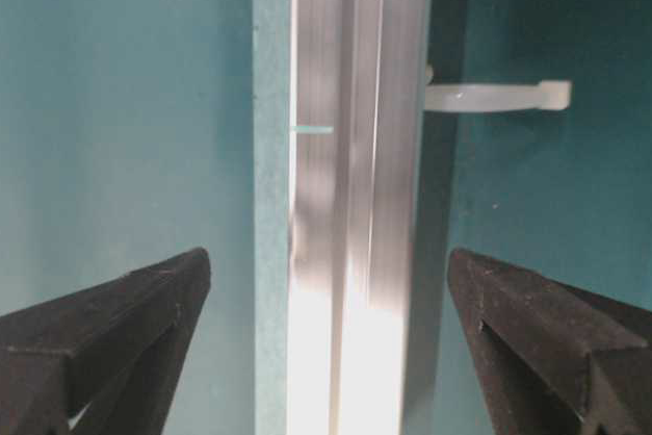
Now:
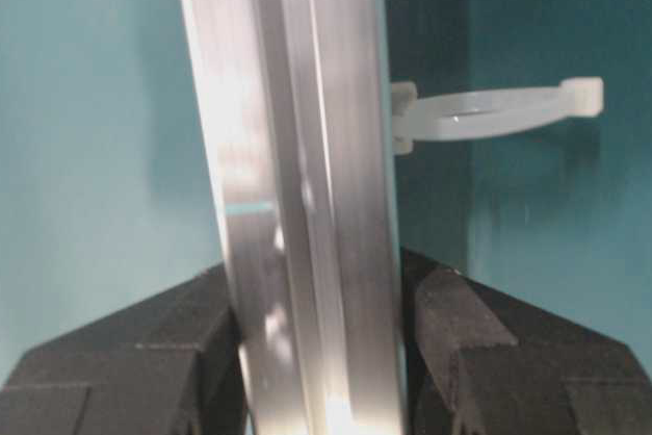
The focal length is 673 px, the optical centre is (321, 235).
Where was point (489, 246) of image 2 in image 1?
[467, 215]
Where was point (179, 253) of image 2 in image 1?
[211, 194]
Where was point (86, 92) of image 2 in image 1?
[157, 47]
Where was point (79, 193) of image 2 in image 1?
[135, 132]
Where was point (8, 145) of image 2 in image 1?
[81, 84]
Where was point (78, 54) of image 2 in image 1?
[156, 15]
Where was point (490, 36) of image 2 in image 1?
[488, 44]
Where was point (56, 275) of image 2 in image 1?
[101, 202]
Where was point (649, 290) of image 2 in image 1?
[588, 266]
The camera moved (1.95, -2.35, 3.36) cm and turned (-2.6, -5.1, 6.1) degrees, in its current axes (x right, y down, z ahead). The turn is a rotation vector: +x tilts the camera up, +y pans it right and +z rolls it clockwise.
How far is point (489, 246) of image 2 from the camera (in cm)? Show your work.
Same point in image 1: (467, 215)
Lens distortion: small
Without the rotation = (467, 215) rotated by (2.6, 5.1, -6.1) degrees = (527, 164)
Disparity in y = 164 - 246 = -82 px
Pixels from centre = 164 - 235 = -71 px
Depth = (focal length · move down - pixels from centre · move ahead) / disparity = (673 · (-2.35) - (-71) · 3.36) / (-82) = (-1581.55 - (-238.56)) / (-82) = -1342.99 / (-82) = 16.4 cm
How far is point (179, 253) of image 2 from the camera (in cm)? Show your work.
Same point in image 1: (211, 194)
Lens distortion: small
Without the rotation = (211, 194) rotated by (2.6, 5.1, -6.1) degrees = (266, 173)
Disparity in x = 266 - 179 = 87 px
Pixels from centre = 266 - 321 = -55 px
Depth = (focal length · move right - pixels from centre · move ahead) / disparity = (673 · 1.95 - (-55) · 3.36) / 87 = (1312.35 - (-184.8)) / 87 = 1497.15 / 87 = 17.2 cm
